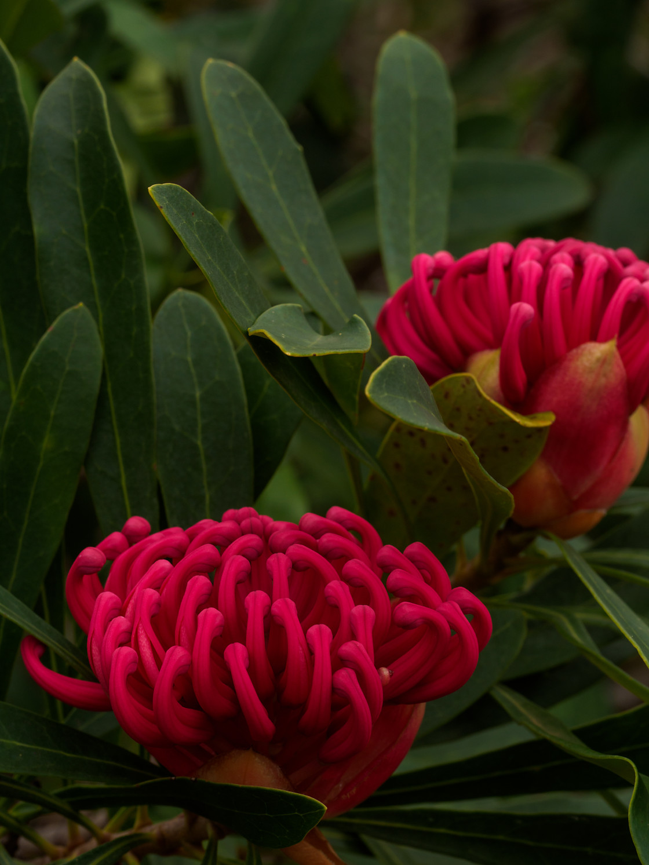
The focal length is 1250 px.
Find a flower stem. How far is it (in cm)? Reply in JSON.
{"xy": [494, 559], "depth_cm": 30.0}
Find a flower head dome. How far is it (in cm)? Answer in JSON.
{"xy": [268, 646], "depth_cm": 24.0}
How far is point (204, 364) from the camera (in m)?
0.287
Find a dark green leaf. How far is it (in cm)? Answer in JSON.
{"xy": [98, 281], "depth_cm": 28.1}
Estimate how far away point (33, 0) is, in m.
0.355
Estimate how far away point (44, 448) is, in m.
0.270
